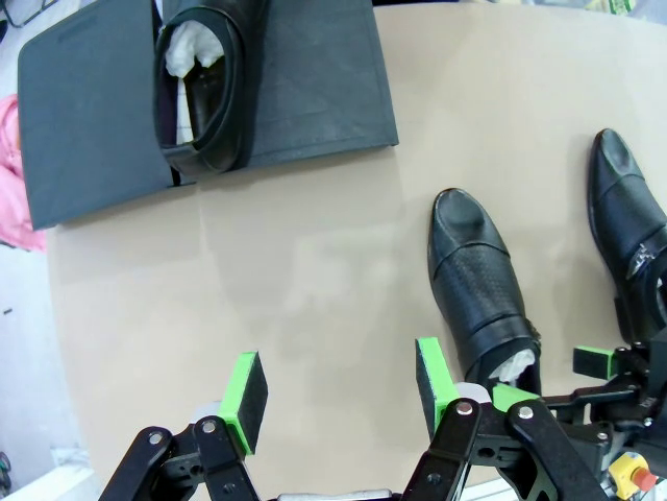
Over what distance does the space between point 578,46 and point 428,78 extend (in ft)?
0.812

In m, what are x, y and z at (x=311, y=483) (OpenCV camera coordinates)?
(-0.028, 0.260, 0.381)

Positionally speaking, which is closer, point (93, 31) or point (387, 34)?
point (93, 31)

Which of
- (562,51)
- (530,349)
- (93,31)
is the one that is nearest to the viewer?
(530,349)

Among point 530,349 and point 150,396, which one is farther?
point 150,396

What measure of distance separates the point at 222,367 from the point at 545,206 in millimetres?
407

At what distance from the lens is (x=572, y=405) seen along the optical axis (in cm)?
18.1

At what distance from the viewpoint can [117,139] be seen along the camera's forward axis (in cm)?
33.6

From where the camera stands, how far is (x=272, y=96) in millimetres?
331

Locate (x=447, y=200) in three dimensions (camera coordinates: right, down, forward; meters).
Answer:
(0.111, -0.055, 0.362)

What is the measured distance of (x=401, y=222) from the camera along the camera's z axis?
39.3 cm

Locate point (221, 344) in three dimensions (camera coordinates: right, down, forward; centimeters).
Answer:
(-12.5, 9.7, 39.5)

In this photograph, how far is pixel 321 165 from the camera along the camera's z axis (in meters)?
0.401

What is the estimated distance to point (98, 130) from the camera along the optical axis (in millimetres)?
335

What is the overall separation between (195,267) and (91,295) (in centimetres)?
15.6

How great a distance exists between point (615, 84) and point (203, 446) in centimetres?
59.9

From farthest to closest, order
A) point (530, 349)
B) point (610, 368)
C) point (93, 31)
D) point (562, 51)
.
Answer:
point (562, 51) → point (93, 31) → point (530, 349) → point (610, 368)

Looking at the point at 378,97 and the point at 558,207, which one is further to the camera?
the point at 558,207

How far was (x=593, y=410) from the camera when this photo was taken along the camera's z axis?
183 mm

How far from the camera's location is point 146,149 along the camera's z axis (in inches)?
13.31

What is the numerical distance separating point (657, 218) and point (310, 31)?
1.361ft

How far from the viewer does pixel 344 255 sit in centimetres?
39.4

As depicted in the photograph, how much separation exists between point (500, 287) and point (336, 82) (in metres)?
0.242
